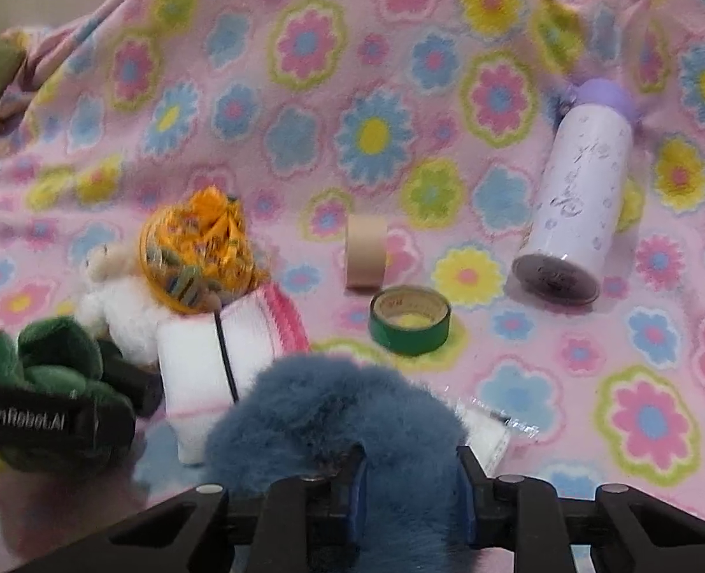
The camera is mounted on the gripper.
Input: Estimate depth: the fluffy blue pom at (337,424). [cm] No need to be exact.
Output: 13 cm
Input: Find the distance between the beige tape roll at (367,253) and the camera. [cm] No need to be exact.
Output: 29 cm
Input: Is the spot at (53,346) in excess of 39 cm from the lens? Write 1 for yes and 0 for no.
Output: 0
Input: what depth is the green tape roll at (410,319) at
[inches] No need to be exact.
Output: 11 in
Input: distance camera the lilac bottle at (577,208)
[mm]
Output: 276 mm
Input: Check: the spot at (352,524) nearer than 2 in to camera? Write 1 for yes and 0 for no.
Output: 0
